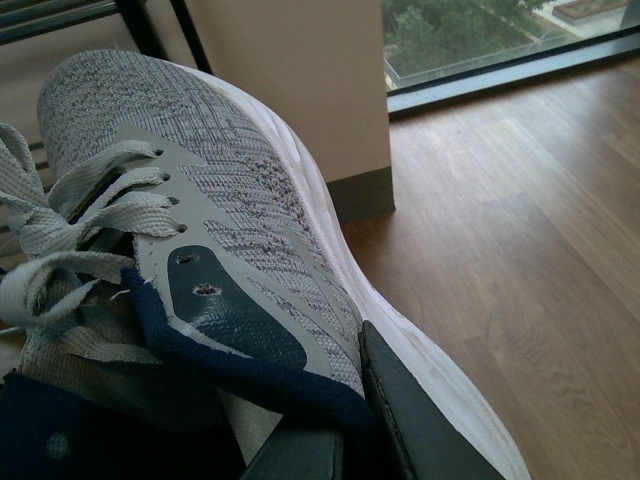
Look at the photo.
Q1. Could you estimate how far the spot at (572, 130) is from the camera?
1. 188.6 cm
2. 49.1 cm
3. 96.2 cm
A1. 3

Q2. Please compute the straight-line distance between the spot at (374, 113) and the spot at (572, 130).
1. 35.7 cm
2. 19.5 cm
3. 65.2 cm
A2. 3

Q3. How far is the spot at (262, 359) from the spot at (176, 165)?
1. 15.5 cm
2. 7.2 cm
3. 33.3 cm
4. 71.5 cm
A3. 2

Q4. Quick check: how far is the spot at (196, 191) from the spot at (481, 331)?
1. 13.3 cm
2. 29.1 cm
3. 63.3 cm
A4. 3

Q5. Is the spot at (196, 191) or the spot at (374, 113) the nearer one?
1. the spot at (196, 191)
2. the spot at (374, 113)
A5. 1

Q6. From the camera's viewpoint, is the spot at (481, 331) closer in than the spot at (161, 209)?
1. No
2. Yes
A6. 1

